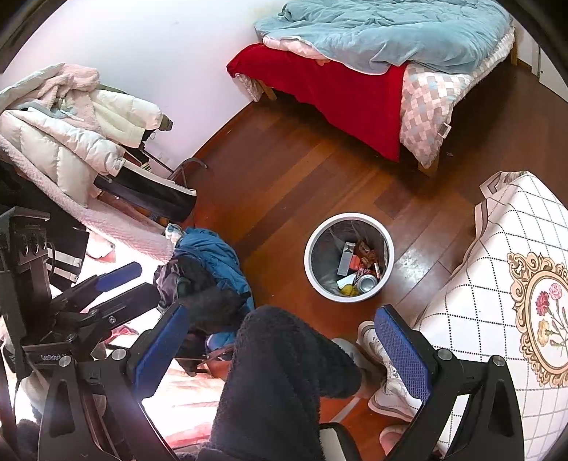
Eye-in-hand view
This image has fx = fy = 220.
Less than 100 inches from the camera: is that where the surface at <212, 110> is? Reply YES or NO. YES
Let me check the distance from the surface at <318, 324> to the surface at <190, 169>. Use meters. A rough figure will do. 1.51 meters
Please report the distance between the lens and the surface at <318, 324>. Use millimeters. 774 millimeters
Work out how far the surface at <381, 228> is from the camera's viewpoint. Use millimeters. 541 millimeters
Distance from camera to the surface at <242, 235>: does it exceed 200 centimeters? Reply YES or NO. NO
